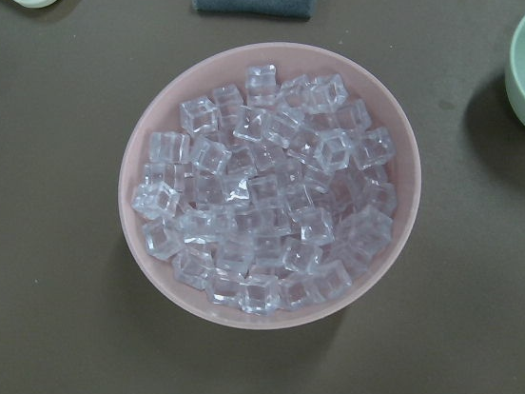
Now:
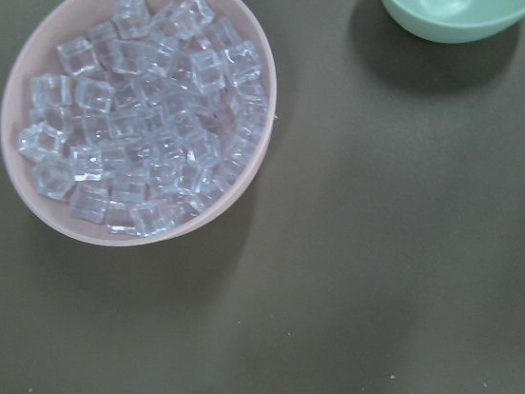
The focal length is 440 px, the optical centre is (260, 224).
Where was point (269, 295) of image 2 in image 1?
[360, 385]
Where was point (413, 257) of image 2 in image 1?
[520, 367]
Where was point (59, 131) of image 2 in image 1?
[172, 189]
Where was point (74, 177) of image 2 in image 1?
[184, 240]
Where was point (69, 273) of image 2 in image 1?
[147, 328]
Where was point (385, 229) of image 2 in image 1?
[492, 333]
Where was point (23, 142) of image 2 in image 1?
[137, 198]
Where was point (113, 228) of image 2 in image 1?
[214, 298]
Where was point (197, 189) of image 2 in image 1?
[307, 268]
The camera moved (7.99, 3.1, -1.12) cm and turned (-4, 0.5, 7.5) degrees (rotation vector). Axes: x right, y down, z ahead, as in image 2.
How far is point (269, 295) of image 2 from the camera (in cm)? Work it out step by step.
In image 1: (360, 385)
Lens distortion: small
Corrected for the turn = (360, 385) rotated by (4, -0.5, -7.5) degrees = (372, 337)
Parallax in x = 372 - 269 = 103 px
Pixels from centre = 372 - 260 = 112 px
Depth = (focal length × move right - pixels from centre × move ahead) / parallax = (440 × 7.99 - 112 × (-1.12)) / 103 = (3515.6 - (-125.44)) / 103 = 3641.04 / 103 = 35.3 cm
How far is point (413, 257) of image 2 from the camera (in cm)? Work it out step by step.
In image 1: (520, 367)
Lens distortion: small
Corrected for the turn = (520, 367) rotated by (4, -0.5, -7.5) degrees = (525, 299)
Parallax in x = 525 - 413 = 112 px
Pixels from centre = 525 - 260 = 265 px
Depth = (focal length × move right - pixels from centre × move ahead) / parallax = (440 × 7.99 - 265 × (-1.12)) / 112 = (3515.6 - (-296.8)) / 112 = 3812.4 / 112 = 34.0 cm
